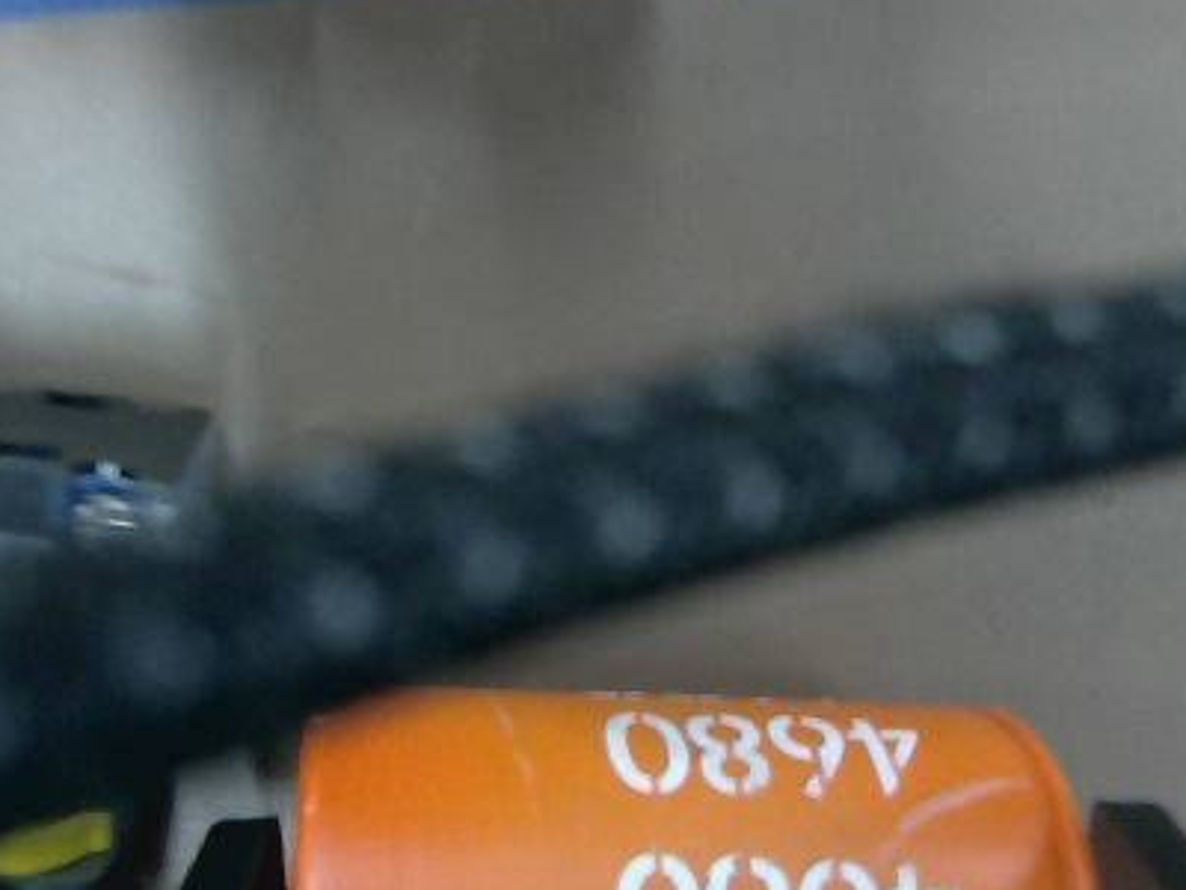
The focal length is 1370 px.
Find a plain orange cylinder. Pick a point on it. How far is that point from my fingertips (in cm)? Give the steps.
Where the fingertips would meet: pixel (675, 849), depth ≈ 16.0 cm
Plain orange cylinder: pixel (544, 876), depth ≈ 12.7 cm
Ahead = object depth − fingertip depth = 12.7 − 16.0 = -3.3 cm
Right of the fingertips ≈ -1.5 cm
Down from the fingertips ≈ -0.9 cm
Straight-line distance = √(ahead² + right² + down²) = √((-3.3)² + (-1.5)² + (-0.9)²) = 3.7 cm
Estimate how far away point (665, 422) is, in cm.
16.8
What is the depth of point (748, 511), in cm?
17.0
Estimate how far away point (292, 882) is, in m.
0.127
